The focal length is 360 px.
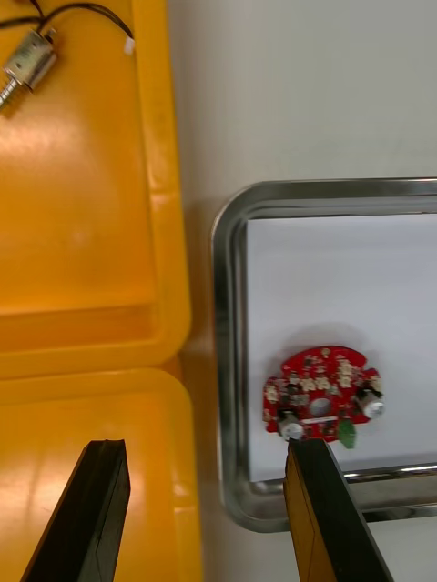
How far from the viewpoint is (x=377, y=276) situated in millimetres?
269

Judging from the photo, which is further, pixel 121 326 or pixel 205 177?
pixel 205 177

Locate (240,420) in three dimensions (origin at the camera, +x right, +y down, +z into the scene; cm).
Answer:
(2.4, 10.8, 27.8)

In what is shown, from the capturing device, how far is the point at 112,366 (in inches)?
7.71

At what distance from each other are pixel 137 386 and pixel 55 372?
0.04m

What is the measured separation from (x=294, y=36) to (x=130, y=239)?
0.573 ft

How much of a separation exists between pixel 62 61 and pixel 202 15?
0.310ft

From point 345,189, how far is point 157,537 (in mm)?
305

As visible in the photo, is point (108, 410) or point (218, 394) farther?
point (108, 410)

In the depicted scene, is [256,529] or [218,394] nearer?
[218,394]

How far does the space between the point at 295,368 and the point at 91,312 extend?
152mm

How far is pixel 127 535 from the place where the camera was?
0.942 feet

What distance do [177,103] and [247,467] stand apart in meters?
0.28

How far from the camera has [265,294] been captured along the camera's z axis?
26.3 cm

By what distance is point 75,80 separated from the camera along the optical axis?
227 millimetres

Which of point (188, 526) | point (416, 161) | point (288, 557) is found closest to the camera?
point (188, 526)

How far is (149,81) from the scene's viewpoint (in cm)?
17.2

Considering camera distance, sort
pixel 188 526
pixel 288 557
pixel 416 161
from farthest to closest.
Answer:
pixel 288 557, pixel 416 161, pixel 188 526

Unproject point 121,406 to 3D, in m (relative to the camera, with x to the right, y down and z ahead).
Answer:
(-0.066, 0.093, 0.268)

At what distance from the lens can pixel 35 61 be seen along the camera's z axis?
0.21 metres

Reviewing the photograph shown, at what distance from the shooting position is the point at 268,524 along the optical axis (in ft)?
0.88

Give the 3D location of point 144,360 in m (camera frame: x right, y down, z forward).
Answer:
(-0.036, 0.043, 0.197)

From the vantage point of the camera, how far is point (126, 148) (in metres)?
0.24
